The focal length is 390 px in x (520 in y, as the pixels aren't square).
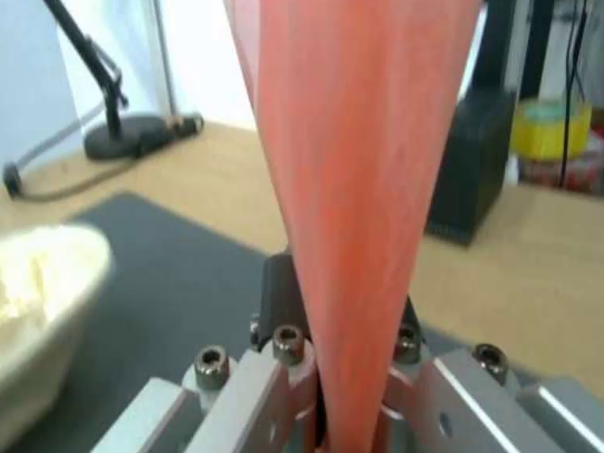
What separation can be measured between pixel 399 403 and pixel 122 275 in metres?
0.31

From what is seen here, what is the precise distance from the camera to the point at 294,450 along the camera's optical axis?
92mm

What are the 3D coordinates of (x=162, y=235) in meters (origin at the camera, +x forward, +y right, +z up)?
(0.384, -0.141, -0.007)

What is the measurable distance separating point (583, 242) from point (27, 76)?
47.74 inches

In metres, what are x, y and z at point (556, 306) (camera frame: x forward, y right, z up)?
(0.315, 0.206, -0.049)

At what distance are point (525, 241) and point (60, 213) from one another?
1.799ft

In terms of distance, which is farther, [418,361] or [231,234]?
[231,234]

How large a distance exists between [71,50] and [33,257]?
918 millimetres

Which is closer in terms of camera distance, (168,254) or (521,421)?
(521,421)

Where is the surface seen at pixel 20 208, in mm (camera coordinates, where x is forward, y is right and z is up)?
(503, -379, 18)

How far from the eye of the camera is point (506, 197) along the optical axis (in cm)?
45.8

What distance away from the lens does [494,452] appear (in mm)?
67

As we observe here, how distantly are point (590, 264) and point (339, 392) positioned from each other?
0.36 m

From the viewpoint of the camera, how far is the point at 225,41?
0.70 m

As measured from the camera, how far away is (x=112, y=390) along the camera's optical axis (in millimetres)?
251

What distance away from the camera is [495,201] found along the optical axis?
0.45 meters

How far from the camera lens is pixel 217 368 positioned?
8.7cm

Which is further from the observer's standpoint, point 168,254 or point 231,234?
point 231,234

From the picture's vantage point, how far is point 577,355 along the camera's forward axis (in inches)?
10.83

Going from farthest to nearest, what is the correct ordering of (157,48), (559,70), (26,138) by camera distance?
1. (559,70)
2. (26,138)
3. (157,48)

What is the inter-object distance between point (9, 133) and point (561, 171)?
4.194 feet

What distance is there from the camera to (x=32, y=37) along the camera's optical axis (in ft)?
3.23

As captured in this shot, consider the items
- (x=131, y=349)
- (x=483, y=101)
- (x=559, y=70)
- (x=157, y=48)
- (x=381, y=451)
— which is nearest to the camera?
(x=381, y=451)
